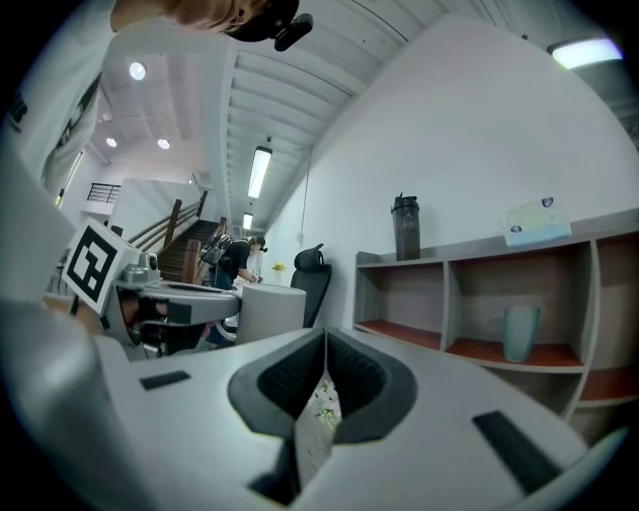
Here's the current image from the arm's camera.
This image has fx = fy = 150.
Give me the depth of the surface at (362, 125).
Depth: 2.8 ft.
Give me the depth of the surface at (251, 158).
Depth: 6.4 ft.
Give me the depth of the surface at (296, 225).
Depth: 5.7 ft.
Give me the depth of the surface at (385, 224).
Depth: 2.0 ft.
